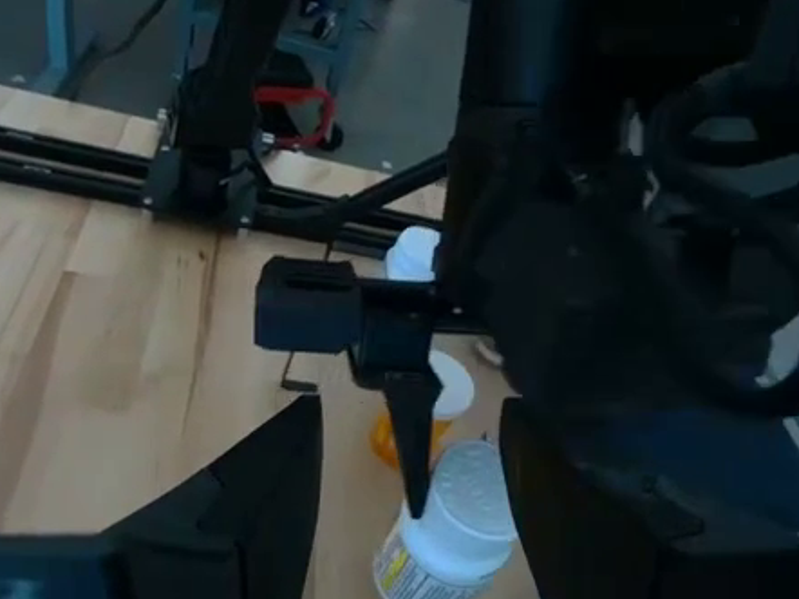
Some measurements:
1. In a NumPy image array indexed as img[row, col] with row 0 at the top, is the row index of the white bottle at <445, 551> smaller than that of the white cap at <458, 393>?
No
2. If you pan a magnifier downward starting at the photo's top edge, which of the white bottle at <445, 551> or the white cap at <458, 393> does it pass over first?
The white cap
